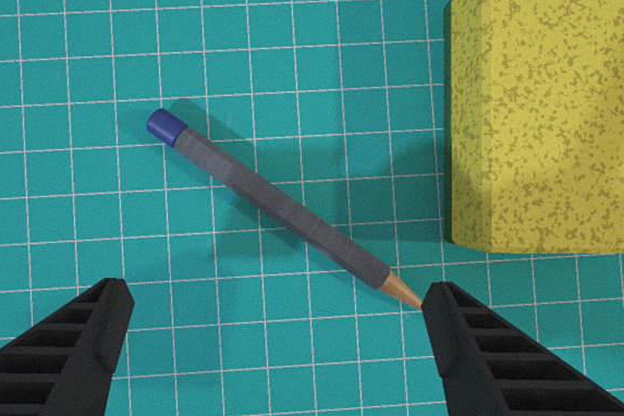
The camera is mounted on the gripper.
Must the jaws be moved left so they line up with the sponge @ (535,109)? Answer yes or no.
no
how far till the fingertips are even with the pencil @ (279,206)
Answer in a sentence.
The remaining forward travel before the fingers are even with the pencil @ (279,206) is 4.0 centimeters.
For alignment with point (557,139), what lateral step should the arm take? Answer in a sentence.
The off-center distance of point (557,139) from the gripper centerline is 8.8 centimeters to the right.
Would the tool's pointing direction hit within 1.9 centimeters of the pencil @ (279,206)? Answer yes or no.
yes
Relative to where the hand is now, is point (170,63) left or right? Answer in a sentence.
To grasp point (170,63), the jaws have to slide left.
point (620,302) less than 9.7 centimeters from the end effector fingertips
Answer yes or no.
no
